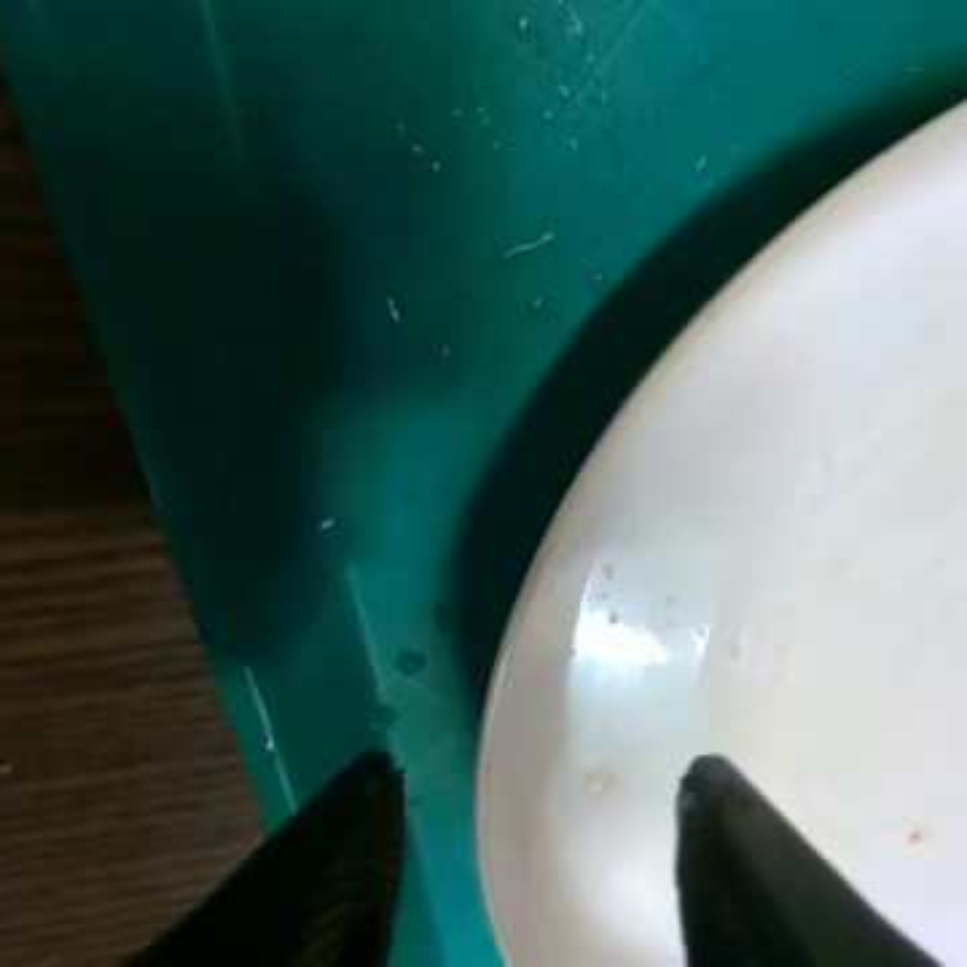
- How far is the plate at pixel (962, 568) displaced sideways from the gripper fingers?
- Right: 0.063 metres
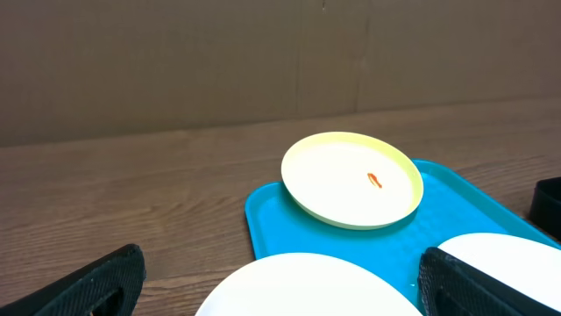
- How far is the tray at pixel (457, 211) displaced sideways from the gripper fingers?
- Right: 0.223 metres
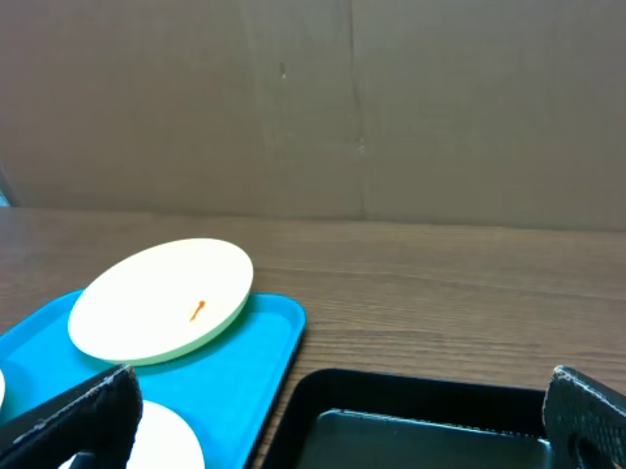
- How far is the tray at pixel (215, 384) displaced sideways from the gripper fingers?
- Left: 0.107 metres
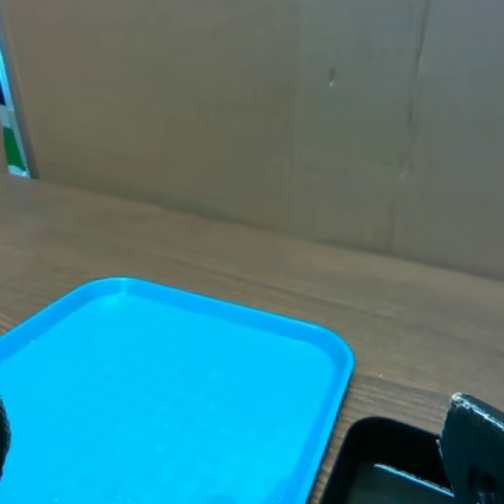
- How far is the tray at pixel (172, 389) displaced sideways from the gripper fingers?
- Left: 0.043 metres
